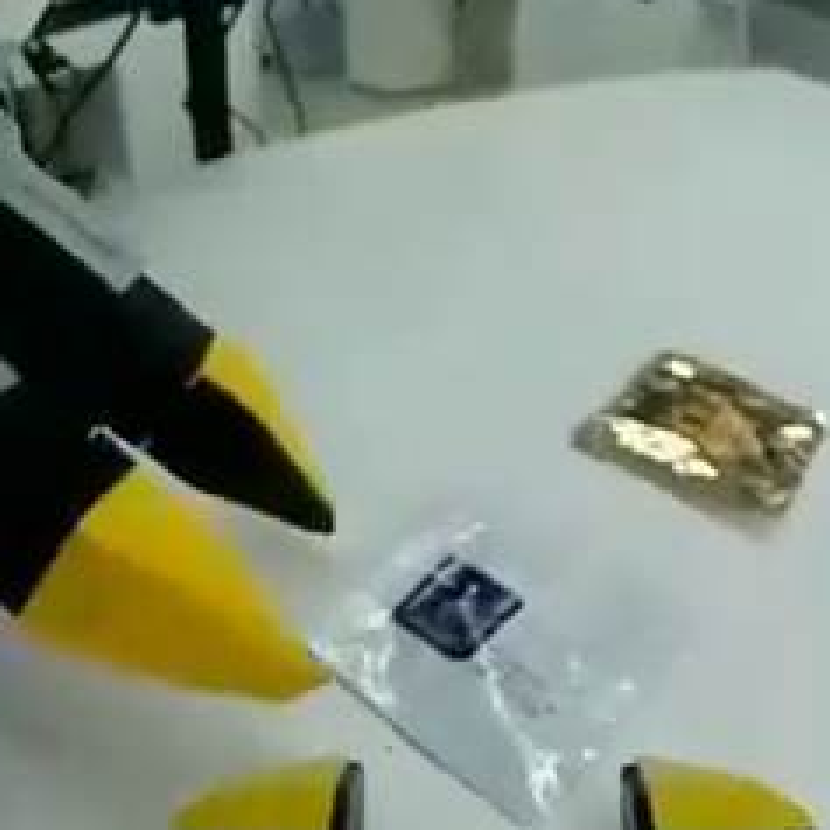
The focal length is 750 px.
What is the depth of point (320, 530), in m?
0.165
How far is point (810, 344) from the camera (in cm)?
26.5
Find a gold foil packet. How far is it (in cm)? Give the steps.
Pixel: (695, 429)
Opposite edges: (619, 397), (802, 477)
Size in the image = sqrt((802 - 619)^2 + (477 - 397)^2) = 200 px
Actual size ≈ 6.1 cm
Distance from the camera = focal length * actual size / size in the image = 750 * 6.1 / 200 = 22.9 cm
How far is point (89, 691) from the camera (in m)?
0.138
